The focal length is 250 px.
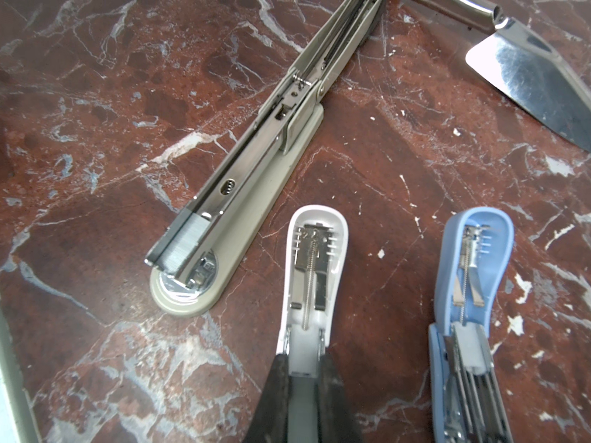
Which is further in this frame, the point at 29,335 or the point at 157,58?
the point at 157,58

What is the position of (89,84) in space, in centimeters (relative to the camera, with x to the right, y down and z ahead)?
(-14.5, -9.1, 17.9)

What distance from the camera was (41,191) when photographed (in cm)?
14.9

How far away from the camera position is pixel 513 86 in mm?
199

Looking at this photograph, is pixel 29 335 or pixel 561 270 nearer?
pixel 29 335

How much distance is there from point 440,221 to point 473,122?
92mm

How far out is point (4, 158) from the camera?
154 millimetres

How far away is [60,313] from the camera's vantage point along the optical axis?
0.415 feet

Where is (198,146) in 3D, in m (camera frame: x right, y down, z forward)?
(-0.064, -0.046, 0.167)

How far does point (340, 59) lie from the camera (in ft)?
0.553

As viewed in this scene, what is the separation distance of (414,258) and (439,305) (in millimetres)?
31

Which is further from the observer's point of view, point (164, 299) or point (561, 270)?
point (561, 270)

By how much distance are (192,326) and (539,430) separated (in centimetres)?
18.2

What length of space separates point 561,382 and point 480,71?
21.1 centimetres

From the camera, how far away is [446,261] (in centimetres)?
12.1

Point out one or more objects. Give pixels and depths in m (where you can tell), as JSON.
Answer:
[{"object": "white stapler", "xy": [314, 268]}, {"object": "blue stapler", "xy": [468, 276], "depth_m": 0.124}]

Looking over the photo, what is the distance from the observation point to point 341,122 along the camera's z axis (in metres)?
0.183

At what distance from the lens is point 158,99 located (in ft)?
0.587
